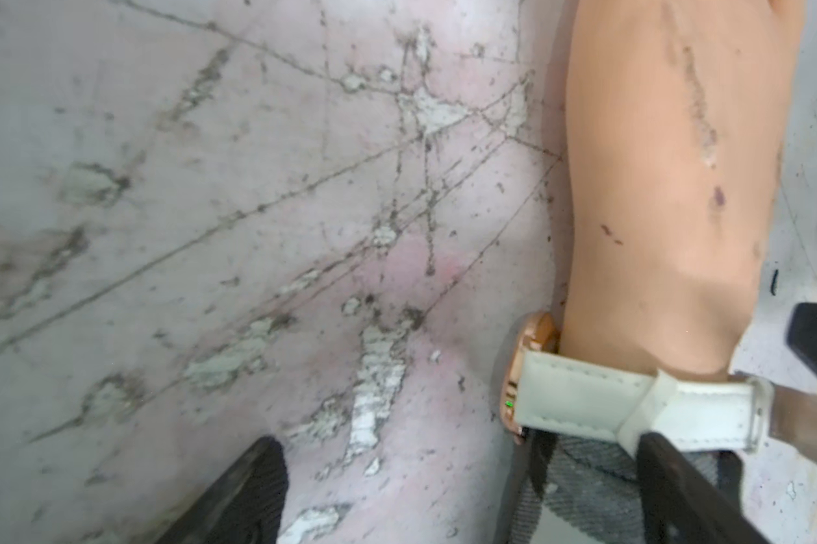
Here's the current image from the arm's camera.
<question>How do I reposition the tool tip sideways and up or down so it's aimed at the watch at (x=619, y=400), in cm? Round it.</question>
<answer>right: 4 / up: 0</answer>
<question>Tell me the distance from the camera to the watch at (x=619, y=400). Give it in cm. Round it.</question>
<answer>11</answer>
